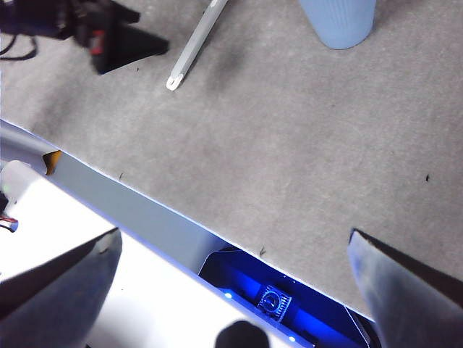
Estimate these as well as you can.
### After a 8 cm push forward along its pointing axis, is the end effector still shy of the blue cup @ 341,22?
Yes.

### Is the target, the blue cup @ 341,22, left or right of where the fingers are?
Right.

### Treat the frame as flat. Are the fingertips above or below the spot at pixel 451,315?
Above.

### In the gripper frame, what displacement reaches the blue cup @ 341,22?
Right: 9.4 cm / up: 9.2 cm / forward: 20.5 cm.

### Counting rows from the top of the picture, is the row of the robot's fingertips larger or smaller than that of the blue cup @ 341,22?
Larger.

